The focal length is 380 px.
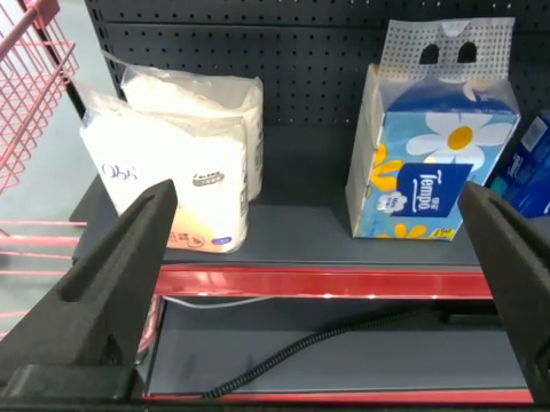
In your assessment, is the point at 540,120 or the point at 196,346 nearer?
the point at 540,120

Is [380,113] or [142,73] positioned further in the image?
[142,73]

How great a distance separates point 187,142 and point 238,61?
25.9 cm

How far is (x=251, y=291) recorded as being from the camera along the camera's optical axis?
0.479m

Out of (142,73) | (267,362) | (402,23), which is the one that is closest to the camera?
(402,23)

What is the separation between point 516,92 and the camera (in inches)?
23.71

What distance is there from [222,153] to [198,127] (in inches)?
1.67

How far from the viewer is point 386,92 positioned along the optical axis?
36.8 cm

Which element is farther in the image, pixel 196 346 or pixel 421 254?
pixel 196 346

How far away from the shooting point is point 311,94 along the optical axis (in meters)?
0.614

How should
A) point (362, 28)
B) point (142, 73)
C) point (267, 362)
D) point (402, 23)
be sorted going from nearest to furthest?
point (402, 23) → point (142, 73) → point (362, 28) → point (267, 362)

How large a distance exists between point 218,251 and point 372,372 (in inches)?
18.81

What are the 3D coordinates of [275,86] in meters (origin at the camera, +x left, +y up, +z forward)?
(-0.002, 0.192, 0.606)

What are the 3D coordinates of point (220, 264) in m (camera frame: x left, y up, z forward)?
(0.067, -0.074, 0.474)

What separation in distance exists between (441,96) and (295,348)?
0.597 metres

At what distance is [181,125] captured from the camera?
39.8 cm

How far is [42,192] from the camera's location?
1191 mm

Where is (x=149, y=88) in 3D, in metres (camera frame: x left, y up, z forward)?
(0.142, 0.134, 0.434)

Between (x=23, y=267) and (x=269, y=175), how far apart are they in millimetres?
796

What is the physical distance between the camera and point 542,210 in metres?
0.521

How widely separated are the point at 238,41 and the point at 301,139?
17.9 cm

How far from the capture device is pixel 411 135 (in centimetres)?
37.3

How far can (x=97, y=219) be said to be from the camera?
52.1 cm
